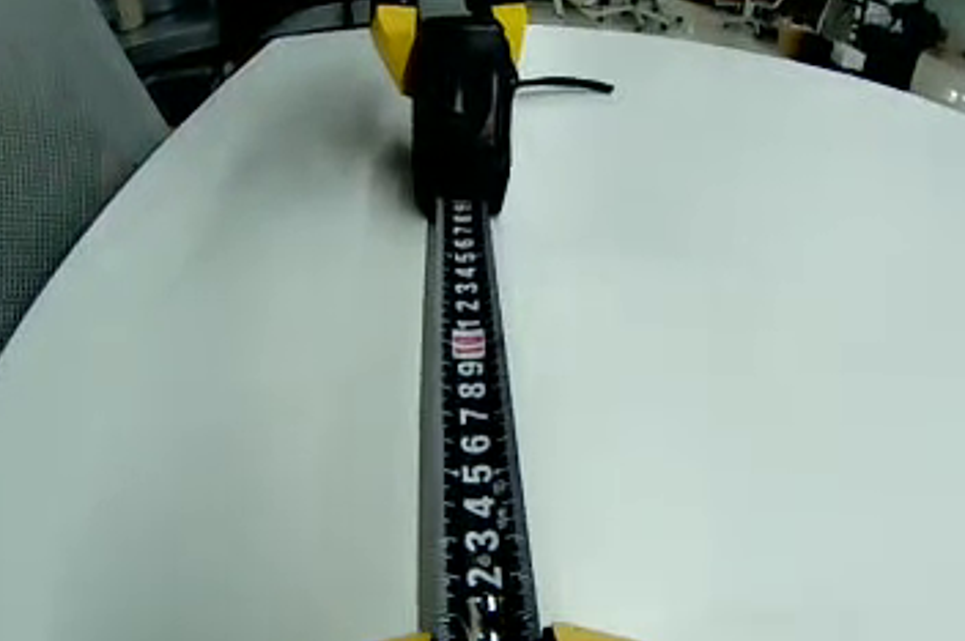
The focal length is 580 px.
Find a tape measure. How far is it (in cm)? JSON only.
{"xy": [478, 587], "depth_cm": 12.8}
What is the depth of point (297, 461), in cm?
16.8
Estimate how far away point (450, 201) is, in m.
0.25
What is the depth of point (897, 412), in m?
0.19
